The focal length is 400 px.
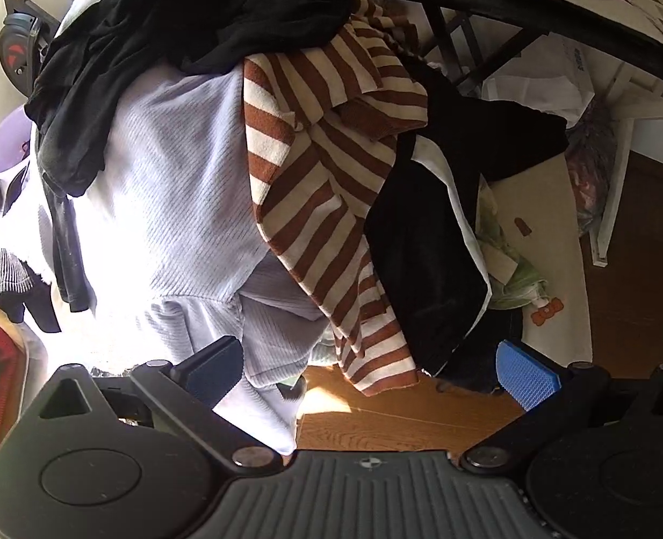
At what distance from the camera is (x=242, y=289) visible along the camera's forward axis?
35.6 centimetres

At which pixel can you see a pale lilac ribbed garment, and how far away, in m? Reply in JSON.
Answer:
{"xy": [179, 193], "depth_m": 0.318}

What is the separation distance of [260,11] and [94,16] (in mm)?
191

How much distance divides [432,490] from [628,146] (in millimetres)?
1372

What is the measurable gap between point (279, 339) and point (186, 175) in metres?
0.172

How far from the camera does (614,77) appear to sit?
1023mm

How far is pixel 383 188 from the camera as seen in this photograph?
16.82 inches

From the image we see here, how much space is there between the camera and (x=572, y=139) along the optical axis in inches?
38.43

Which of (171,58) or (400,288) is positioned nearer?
(171,58)

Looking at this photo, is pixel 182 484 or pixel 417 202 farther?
pixel 417 202

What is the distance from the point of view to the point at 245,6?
375mm

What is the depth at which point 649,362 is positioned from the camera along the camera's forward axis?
0.964 metres

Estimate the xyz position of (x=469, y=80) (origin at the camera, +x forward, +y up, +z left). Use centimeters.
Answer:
(76.0, 40.7, -29.2)

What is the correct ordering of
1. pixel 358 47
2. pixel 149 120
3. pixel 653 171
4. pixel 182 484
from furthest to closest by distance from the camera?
pixel 653 171
pixel 358 47
pixel 149 120
pixel 182 484

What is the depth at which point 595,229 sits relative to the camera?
1125 millimetres

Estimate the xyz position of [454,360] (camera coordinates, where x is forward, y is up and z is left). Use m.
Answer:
(0.481, -0.116, -0.153)

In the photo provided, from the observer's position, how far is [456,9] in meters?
0.580

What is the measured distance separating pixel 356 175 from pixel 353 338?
168 millimetres
